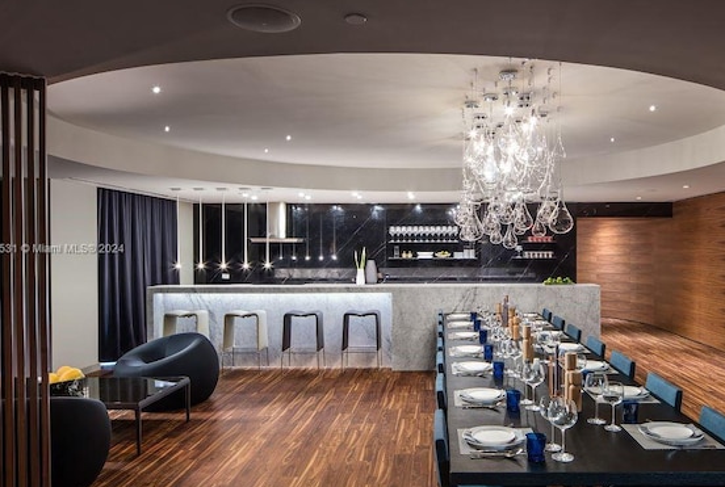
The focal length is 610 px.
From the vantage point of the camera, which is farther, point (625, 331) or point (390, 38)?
point (625, 331)

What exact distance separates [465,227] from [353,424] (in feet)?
8.48

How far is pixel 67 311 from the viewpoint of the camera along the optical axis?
7.72m

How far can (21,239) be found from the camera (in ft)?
10.0

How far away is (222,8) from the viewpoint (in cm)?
229

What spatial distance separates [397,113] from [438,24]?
326cm

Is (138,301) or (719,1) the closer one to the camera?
(719,1)

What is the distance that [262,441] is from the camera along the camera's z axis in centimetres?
505

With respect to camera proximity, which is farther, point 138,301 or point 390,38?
point 138,301

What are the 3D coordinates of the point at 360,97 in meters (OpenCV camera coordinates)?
(-0.01, -1.22, 5.12)

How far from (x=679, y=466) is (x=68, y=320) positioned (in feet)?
24.0

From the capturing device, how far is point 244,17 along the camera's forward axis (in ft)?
7.76

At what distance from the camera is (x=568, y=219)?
17.4 feet

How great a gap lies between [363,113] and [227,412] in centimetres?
316

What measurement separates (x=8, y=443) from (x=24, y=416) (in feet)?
0.44

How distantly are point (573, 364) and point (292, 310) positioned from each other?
5928mm

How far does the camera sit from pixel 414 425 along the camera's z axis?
5373mm

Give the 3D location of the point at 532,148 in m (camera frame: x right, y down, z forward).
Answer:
(1.47, -0.82, 5.24)

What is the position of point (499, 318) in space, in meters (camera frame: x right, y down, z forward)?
(1.39, 0.76, 6.11)

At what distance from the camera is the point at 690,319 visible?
10113mm

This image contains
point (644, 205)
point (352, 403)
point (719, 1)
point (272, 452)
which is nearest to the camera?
point (719, 1)

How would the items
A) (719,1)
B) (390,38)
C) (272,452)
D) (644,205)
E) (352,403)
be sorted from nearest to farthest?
(719,1), (390,38), (272,452), (352,403), (644,205)

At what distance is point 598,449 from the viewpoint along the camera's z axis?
257cm
